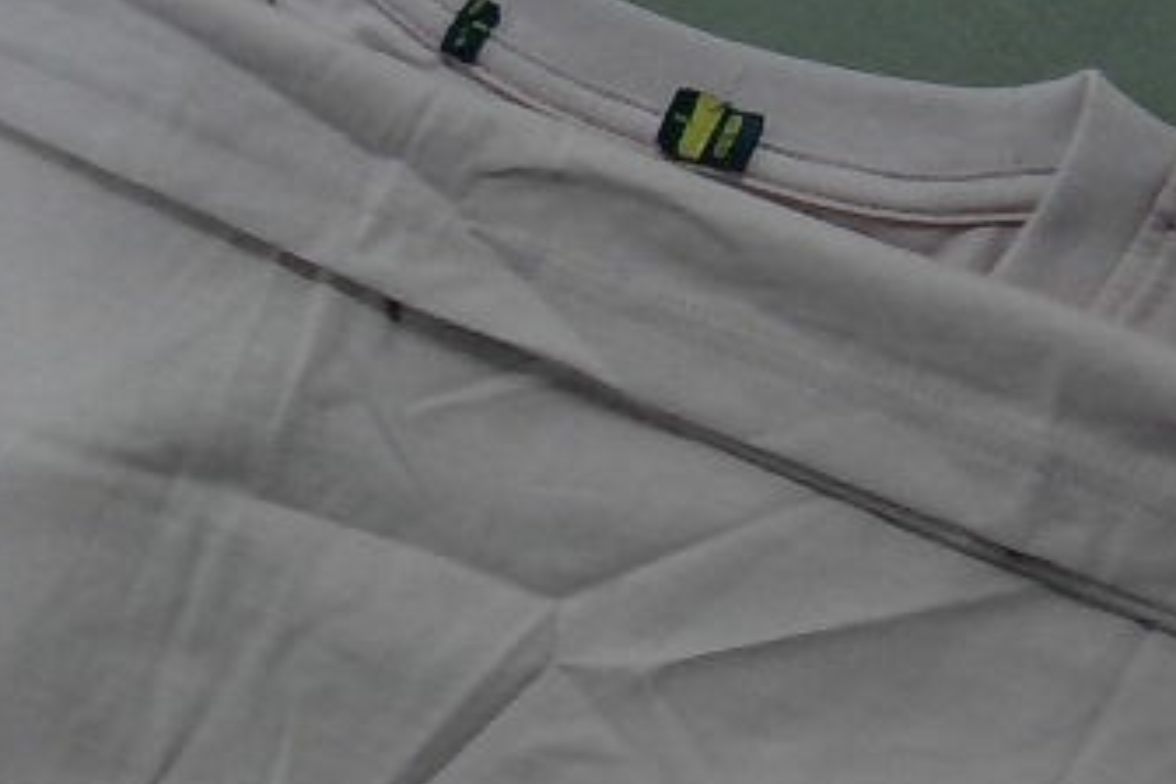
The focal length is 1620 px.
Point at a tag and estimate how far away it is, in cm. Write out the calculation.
Location: (708, 134)
Endpoints: (667, 117), (752, 151)
Size in the image = sqrt((752 - 667)^2 + (151 - 117)^2) = 92 px
Actual size ≈ 1.7 cm
Depth = focal length * actual size / size in the image = 1620 * 1.7 / 92 = 29.9 cm
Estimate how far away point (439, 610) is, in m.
0.300
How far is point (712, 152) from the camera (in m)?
0.290
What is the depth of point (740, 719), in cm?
28.4
